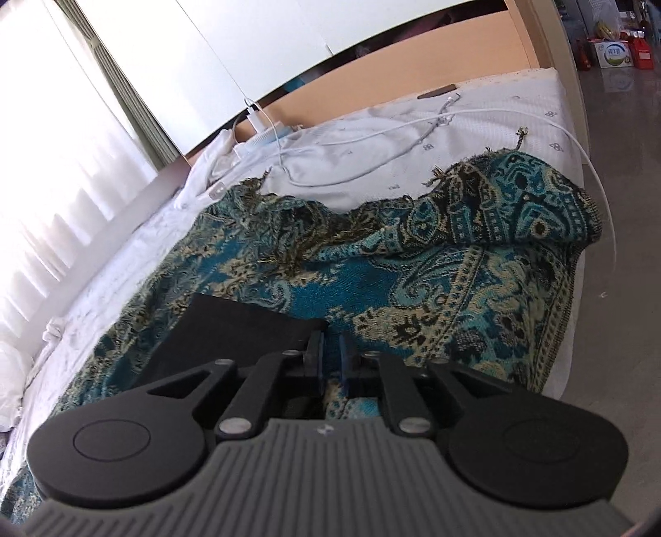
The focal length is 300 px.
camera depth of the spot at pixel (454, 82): 46.7 cm.
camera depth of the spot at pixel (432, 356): 13.2 cm.
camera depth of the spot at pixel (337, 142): 50.1 cm.
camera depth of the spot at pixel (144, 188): 146.6 cm.
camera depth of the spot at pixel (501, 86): 35.5 cm.
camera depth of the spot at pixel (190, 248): 50.9 cm.
